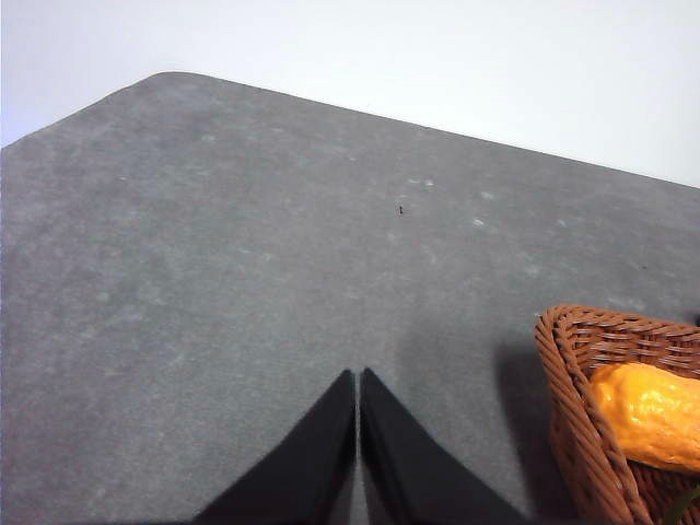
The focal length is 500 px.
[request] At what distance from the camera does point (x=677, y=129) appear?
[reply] about 71.3 cm
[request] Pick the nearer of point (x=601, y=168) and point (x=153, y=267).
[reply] point (x=153, y=267)
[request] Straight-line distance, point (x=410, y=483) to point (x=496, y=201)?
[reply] about 50.7 cm
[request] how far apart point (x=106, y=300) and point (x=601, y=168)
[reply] about 68.4 cm
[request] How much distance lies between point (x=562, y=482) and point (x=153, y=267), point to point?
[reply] about 28.0 cm
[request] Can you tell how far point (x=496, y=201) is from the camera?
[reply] about 55.4 cm
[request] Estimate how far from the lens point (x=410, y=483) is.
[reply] about 7.6 cm
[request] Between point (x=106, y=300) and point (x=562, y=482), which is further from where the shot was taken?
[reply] point (x=106, y=300)
